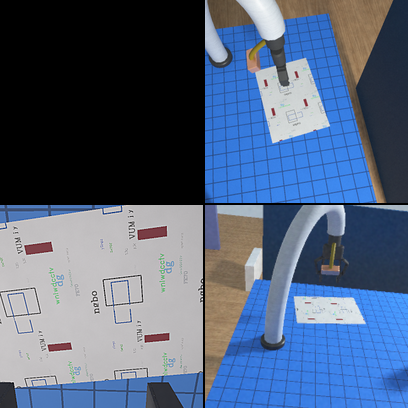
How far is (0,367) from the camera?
26.4cm

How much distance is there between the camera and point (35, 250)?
0.213 m

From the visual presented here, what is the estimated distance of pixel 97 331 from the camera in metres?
0.243

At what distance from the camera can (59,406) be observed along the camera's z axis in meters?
0.283

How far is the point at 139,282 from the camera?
22.1cm

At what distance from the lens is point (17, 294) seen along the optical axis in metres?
0.230

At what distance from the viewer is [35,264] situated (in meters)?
0.218

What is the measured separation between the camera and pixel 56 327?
242 millimetres

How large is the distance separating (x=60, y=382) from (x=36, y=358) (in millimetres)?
48

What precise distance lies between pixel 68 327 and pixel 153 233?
14.5 cm

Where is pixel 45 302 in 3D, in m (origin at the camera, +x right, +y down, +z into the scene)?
(-0.066, -0.005, 0.232)

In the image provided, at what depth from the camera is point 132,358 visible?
0.833 ft

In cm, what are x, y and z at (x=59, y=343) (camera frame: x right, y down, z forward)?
(-5.3, 4.6, 24.9)

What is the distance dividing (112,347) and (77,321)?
0.182 feet

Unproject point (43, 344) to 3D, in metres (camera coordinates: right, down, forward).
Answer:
(-0.074, 0.049, 0.251)

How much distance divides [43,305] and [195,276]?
0.584 feet
